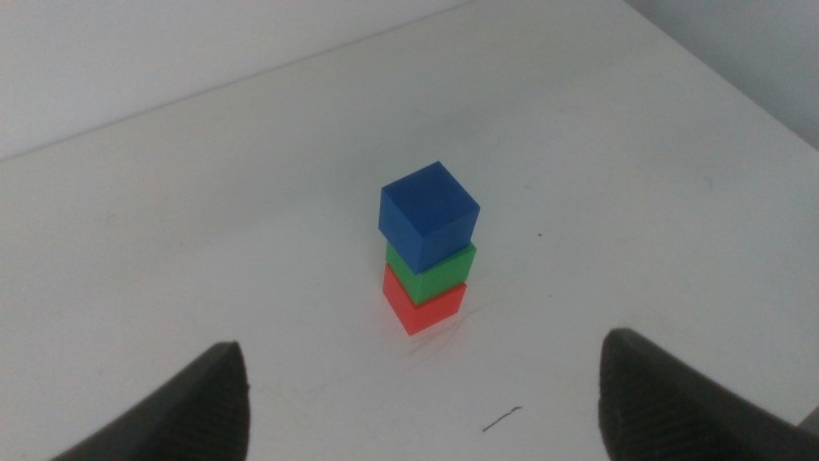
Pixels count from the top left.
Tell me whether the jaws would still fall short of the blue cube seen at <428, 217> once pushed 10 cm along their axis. Yes
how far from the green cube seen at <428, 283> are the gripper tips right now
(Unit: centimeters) ~32.2 cm
